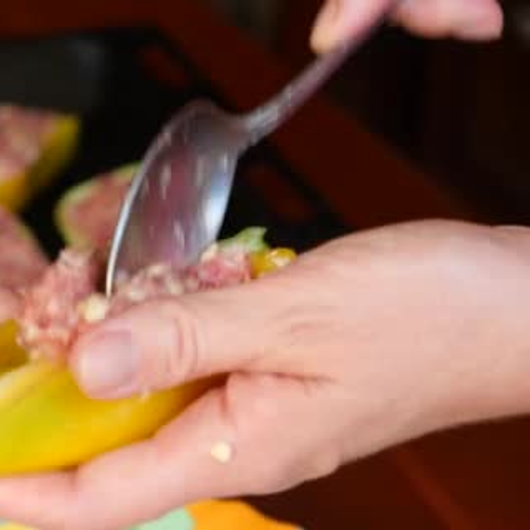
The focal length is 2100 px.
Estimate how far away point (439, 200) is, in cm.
88.0
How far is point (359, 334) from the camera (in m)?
0.57
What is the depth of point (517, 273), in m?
0.60
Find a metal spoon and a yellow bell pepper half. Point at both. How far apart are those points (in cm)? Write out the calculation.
Metal spoon: at (200, 173), depth ≈ 61.0 cm
Yellow bell pepper half: at (29, 404), depth ≈ 55.7 cm
Difference in the image plane ≈ 8.1 cm
Depth difference = 61.0 − 55.7 = 5.3 cm
Distance = √(difference in the image plane² + depth difference²) = √(8.1² + 5.3²) = 9.7 cm
